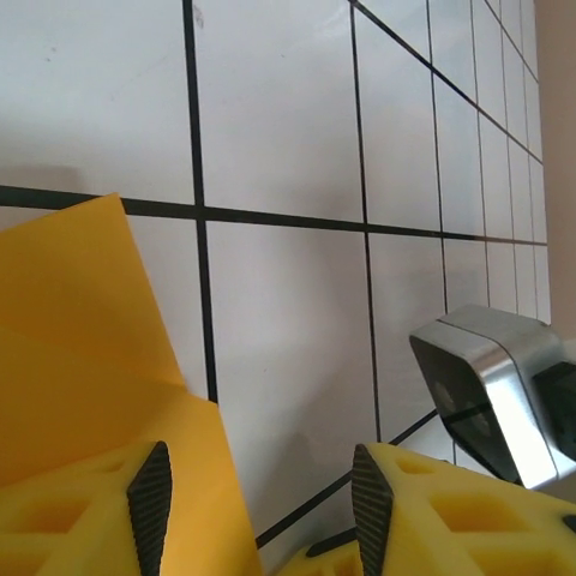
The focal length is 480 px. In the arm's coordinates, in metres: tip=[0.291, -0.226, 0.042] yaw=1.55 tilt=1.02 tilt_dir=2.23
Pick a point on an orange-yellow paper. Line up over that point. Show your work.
Orange-yellow paper: pixel (25, 363)
Where the gripper would land: (160, 442)
Error right in the picture ≈ -0.032 m
Error up in the picture ≈ 0.019 m
Picture right, in the arm's axes = (cos(yaw), sin(yaw)) = (cos(1.55), sin(1.55)) = (0.021, 1.000)
Picture up, in the arm's axes = (-sin(yaw), cos(yaw)) = (-1.000, 0.021)
Move = error right * picture right + error up * picture up = -0.032 * (0.021, 1.000) + 0.019 * (-1.000, 0.021) = (-0.020, -0.032) m
Goal = tip + move = (0.291, -0.226) + (-0.020, -0.032) = (0.271, -0.258) m
Distance to move = sqrt((-0.020)^2 + (-0.032)^2) = 0.038 m
Lined up to begin with (within 0.02 m)? 0.038 >= 0.02, so no
